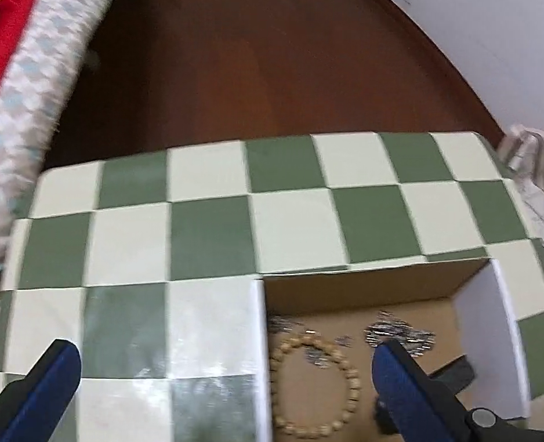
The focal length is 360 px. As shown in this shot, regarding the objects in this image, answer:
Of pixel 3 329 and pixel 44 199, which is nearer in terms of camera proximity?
pixel 3 329

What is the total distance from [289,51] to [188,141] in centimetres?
59.6

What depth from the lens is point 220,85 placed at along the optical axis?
1131mm

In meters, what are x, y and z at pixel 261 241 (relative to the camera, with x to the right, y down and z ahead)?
(-0.009, 0.017, 0.307)

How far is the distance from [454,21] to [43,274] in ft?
4.80

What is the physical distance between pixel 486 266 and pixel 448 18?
4.331 ft

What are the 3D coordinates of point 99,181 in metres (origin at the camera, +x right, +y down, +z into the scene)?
(-0.177, -0.042, 0.335)

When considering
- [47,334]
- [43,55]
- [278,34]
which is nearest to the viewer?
[47,334]

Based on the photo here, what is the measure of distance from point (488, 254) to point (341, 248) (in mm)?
160

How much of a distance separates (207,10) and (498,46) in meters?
1.26

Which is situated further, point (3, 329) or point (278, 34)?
point (278, 34)

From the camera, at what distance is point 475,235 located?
322 mm

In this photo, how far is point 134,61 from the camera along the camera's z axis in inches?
47.92

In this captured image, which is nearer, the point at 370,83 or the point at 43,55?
the point at 43,55

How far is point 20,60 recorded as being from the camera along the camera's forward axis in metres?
0.45

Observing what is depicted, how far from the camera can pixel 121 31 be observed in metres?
1.37

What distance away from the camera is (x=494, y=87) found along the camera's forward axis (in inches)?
38.30

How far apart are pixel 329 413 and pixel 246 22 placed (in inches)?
60.79

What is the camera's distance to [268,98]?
3.604ft

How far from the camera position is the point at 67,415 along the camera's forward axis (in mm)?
213

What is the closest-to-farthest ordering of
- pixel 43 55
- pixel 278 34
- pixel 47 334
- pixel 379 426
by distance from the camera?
pixel 379 426 < pixel 47 334 < pixel 43 55 < pixel 278 34

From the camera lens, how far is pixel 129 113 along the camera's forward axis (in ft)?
3.44

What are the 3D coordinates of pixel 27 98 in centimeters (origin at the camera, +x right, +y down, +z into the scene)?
(-35.7, -19.1, 41.7)
